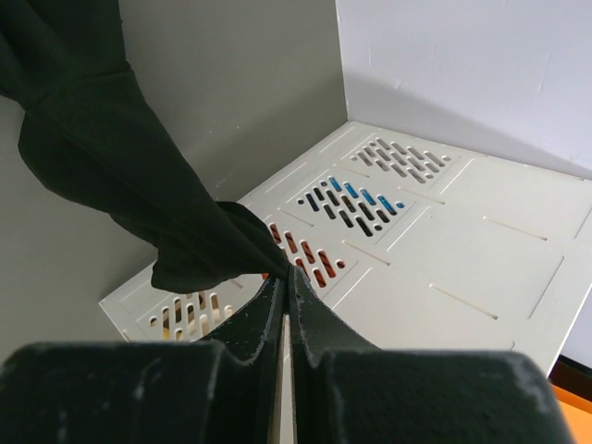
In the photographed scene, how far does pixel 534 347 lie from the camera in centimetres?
20.0

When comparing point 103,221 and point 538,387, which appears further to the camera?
point 103,221

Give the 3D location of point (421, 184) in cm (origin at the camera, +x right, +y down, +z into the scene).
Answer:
(11.2, -3.6, 32.3)

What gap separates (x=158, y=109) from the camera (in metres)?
0.267

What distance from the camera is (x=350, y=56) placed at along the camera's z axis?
37.8cm

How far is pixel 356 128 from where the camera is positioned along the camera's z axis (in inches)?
16.38

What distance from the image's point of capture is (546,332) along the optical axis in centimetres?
20.5

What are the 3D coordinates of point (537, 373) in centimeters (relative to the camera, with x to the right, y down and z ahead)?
(2.3, 1.4, 3.3)

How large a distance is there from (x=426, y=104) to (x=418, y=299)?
20.7 cm

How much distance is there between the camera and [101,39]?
20.8 cm

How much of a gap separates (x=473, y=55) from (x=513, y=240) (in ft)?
0.511

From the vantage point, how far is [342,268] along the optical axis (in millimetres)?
269

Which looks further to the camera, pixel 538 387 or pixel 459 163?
pixel 459 163

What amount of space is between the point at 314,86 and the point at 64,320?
1.011ft

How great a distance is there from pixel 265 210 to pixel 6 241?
192 millimetres

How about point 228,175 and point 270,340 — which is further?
point 228,175

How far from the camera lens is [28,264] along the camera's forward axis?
24.3cm
